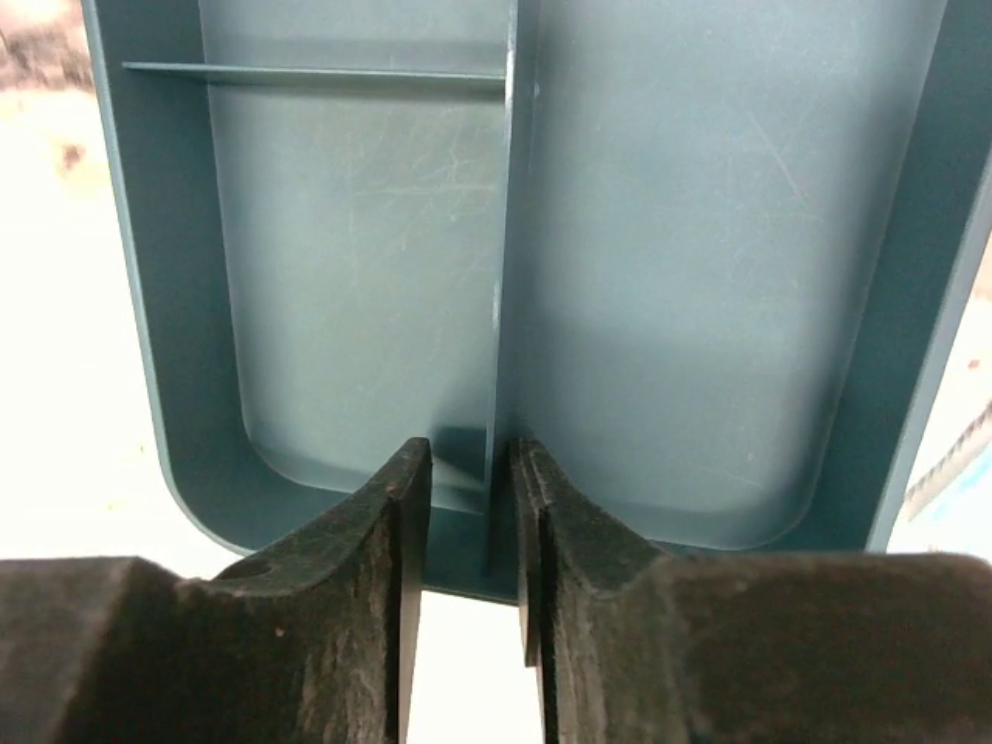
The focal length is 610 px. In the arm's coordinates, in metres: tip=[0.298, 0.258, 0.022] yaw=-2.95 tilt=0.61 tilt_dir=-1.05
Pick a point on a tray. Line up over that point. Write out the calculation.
Tray: at (667, 239)
Where the gripper would land: (476, 439)
Error right in the picture ≈ 0.043 m
Error up in the picture ≈ 0.051 m
Picture right, in the arm's axes = (cos(yaw), sin(yaw)) = (cos(-2.95), sin(-2.95)) = (-0.982, -0.190)
Picture up, in the arm's axes = (-sin(yaw), cos(yaw)) = (0.190, -0.982)
Move = error right × picture right + error up × picture up = 0.043 × (-0.982, -0.190) + 0.051 × (0.190, -0.982) = (-0.033, -0.058) m
Goal = tip + move = (0.298, 0.258) + (-0.033, -0.058) = (0.265, 0.200) m
Distance to move = √((-0.033)² + (-0.058)²) = 0.067 m
Lined up before the move (within 0.02 m)? 0.067 ≥ 0.02, so no
